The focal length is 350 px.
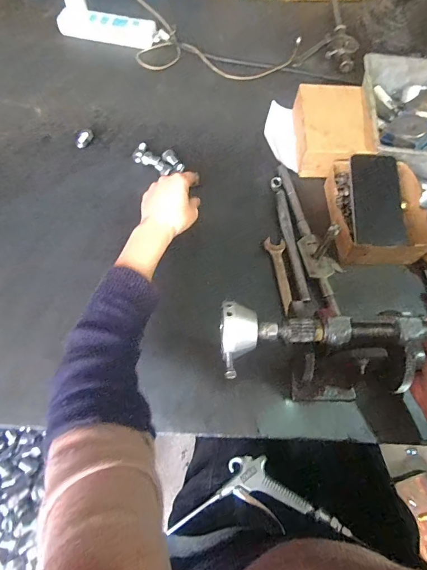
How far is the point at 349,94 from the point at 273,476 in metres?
0.660

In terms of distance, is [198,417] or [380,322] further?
[198,417]

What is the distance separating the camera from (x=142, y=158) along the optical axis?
2.007 feet

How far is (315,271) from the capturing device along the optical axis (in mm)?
528

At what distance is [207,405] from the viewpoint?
1.504ft

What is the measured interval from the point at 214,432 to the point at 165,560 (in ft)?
0.741

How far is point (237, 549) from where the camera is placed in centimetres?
45.4

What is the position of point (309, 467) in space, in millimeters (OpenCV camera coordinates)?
(140, 266, 509)

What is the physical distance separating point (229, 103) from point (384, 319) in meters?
0.586

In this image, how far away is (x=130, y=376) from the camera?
1.071 ft

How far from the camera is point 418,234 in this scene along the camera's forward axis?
22.47 inches

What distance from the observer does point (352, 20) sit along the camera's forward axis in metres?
0.825

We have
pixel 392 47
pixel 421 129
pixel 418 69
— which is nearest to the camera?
pixel 421 129

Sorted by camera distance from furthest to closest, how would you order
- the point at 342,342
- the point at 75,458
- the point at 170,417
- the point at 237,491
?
the point at 237,491, the point at 170,417, the point at 342,342, the point at 75,458

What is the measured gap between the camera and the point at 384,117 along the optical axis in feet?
2.214

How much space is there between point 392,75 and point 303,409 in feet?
2.141

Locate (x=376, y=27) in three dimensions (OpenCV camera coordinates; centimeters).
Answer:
(38.2, -60.1, 81.8)

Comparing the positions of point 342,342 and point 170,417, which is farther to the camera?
point 170,417

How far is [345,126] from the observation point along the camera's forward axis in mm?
603

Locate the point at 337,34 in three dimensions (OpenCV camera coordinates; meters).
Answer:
(0.280, -0.564, 0.789)

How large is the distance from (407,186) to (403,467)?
2.783 feet

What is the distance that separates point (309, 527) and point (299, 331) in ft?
1.081
